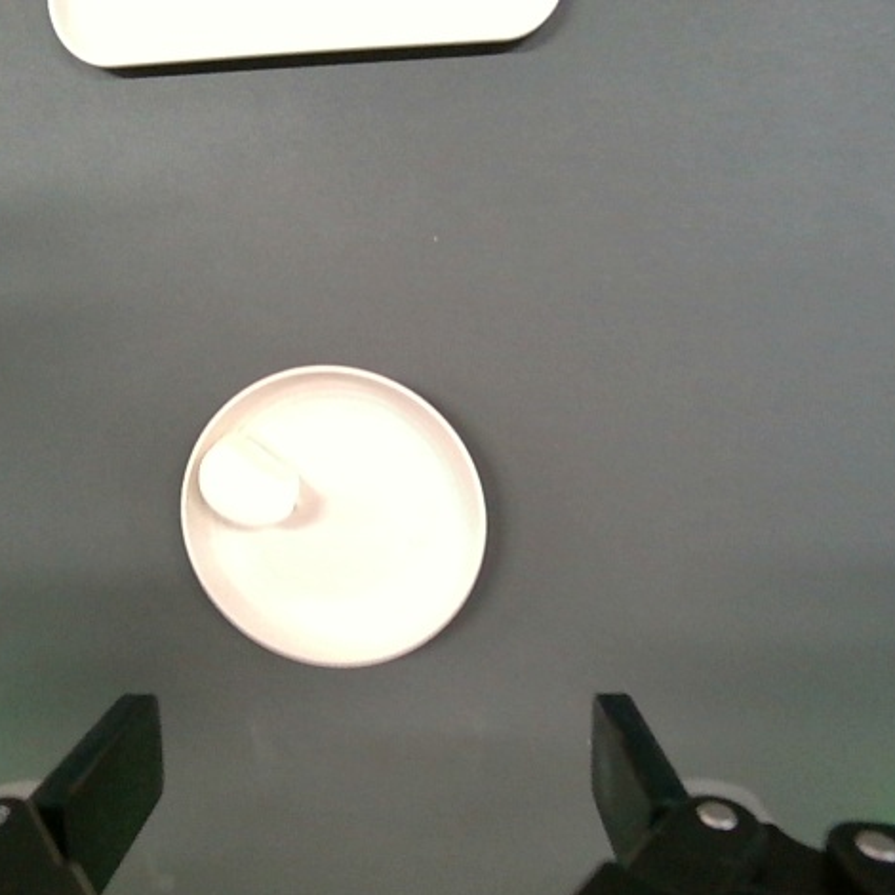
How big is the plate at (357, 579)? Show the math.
Physical span ≈ 19.6 cm
Edge pixels: (181, 516), (484, 516)
Span in the image = 484 - 181 = 303 px
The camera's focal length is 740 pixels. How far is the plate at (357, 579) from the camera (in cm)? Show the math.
Depth = focal length × physical span / span in the image = 740 × 19.6 / 303 = 47.9 cm
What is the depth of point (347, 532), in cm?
48.9
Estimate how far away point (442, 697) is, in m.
0.515
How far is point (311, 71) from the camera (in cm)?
44.2
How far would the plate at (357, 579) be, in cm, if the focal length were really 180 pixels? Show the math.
Depth = focal length × physical span / span in the image = 180 × 19.6 / 303 = 11.6 cm
